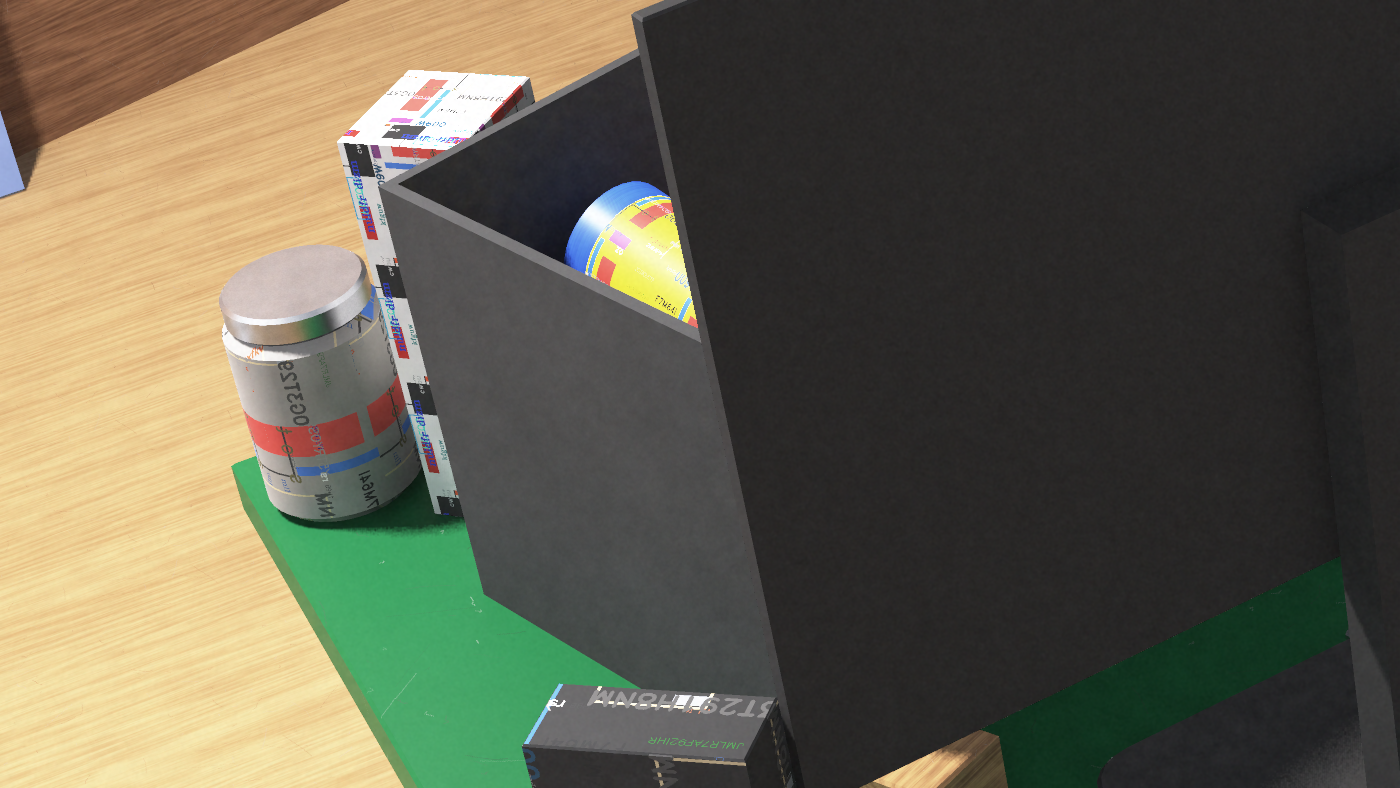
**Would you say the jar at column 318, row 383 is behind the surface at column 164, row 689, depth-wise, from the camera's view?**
No.

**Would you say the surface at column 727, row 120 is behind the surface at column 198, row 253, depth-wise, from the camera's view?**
No.

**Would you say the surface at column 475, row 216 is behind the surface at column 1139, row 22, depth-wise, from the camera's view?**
Yes.

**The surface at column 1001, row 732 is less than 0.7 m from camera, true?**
No.

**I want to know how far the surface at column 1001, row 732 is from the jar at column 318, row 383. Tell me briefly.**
It comes to 0.39 m.

